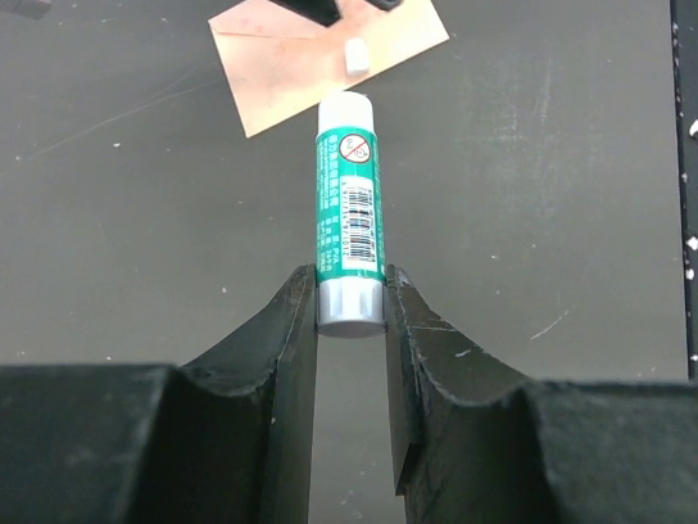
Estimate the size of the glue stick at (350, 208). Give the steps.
Actual size ~ 7.4 cm
Edge pixels: (350, 93), (350, 337)
Size in pixels = 337 - 93 = 244 px
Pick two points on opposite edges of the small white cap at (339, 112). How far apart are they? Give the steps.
Actual size ~ 1.7 cm
Edge pixels: (318, 113), (372, 112)
Size in pixels = sqrt((372 - 318)**2 + (113 - 112)**2) = 54 px
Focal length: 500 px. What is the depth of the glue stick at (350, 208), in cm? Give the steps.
Depth = focal length * actual size / size in pixels = 500 * 7.4 / 244 = 15.2 cm
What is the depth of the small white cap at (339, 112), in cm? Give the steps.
Depth = focal length * actual size / size in pixels = 500 * 1.7 / 54 = 15.7 cm
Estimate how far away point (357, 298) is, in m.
0.13
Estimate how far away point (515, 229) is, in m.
0.30
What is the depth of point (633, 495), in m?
0.03
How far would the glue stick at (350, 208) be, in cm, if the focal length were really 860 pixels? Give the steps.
Depth = focal length * actual size / size in pixels = 860 * 7.4 / 244 = 26.1 cm
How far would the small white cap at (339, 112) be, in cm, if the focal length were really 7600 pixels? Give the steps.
Depth = focal length * actual size / size in pixels = 7600 * 1.7 / 54 = 239.3 cm
